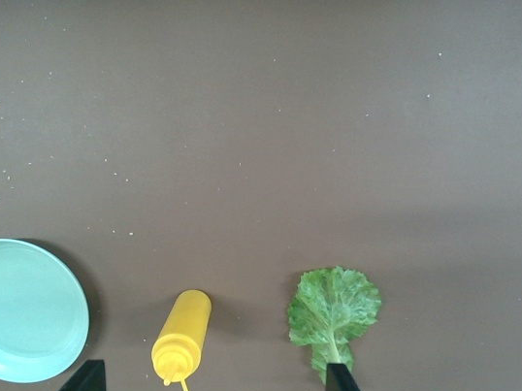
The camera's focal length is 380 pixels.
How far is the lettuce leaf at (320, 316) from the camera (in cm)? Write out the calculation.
Actual span ~ 9.9 cm
Opposite edges: (291, 302), (359, 336)
Apparent span = sqrt((359 - 291)**2 + (336 - 302)**2) = 76 px
Distance from the camera = focal length * actual span / apparent span = 380 * 9.9 / 76 = 49.5 cm
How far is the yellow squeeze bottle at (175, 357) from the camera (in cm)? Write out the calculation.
Actual span ~ 4.6 cm
Opposite edges: (151, 357), (200, 359)
Apparent span = sqrt((200 - 151)**2 + (359 - 357)**2) = 49 px
Distance from the camera = focal length * actual span / apparent span = 380 * 4.6 / 49 = 35.7 cm
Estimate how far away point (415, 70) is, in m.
0.430
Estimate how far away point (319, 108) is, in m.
0.442
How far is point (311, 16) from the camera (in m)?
0.423
